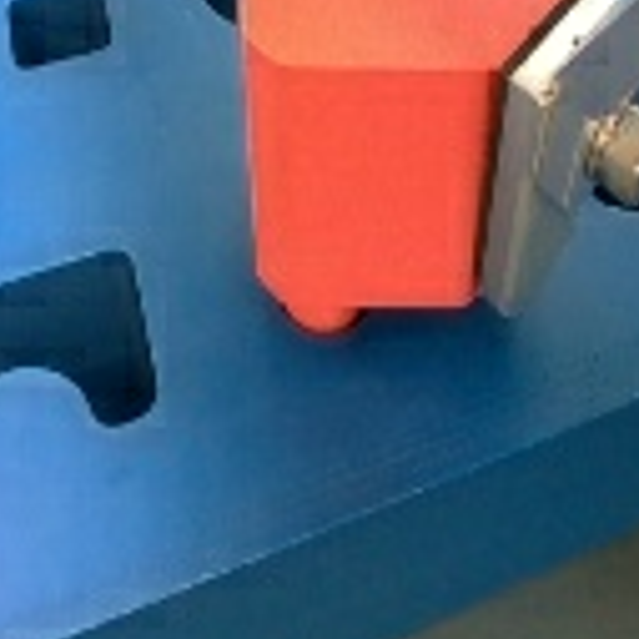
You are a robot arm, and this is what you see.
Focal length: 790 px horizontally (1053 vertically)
[INFO] depth reading for the spot at pixel (118, 500) (cm): 13
[INFO] camera-nearest of the spot at pixel (555, 530) and the blue board at (178, 621): blue board at (178, 621)
[INFO] the spot at pixel (17, 62) depth (from camera) (cm): 19
[INFO] 3D dist the blue board at (178, 621) to the spot at pixel (17, 62) (cm): 12
[INFO] camera proximity the spot at pixel (198, 289) vs the spot at pixel (173, 621): spot at pixel (173, 621)
[INFO] estimated 3D distance, the spot at pixel (555, 530) to the spot at pixel (379, 264) (cm): 7
